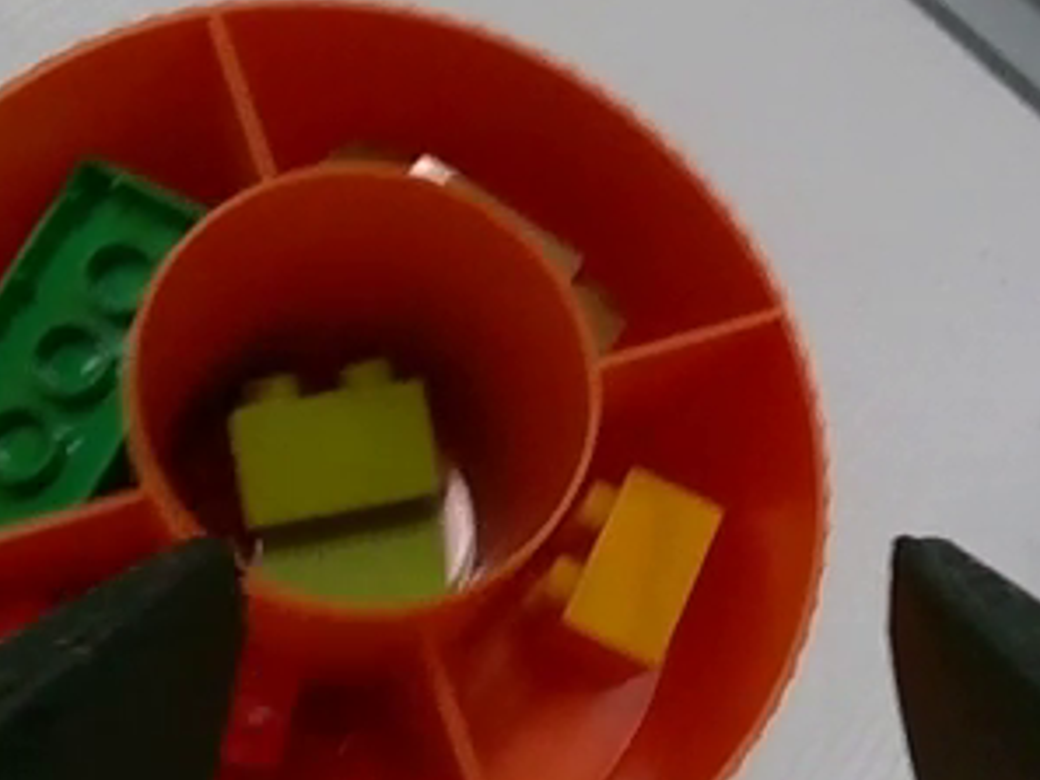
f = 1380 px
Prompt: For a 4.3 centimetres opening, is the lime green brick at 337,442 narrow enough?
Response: yes

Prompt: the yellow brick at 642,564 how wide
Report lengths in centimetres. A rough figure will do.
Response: 2

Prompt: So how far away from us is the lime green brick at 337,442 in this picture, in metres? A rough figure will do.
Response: 0.22

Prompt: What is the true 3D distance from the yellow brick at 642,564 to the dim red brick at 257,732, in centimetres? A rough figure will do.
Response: 7

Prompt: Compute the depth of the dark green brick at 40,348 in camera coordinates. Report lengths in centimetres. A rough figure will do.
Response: 22

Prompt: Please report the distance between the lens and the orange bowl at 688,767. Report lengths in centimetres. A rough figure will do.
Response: 21

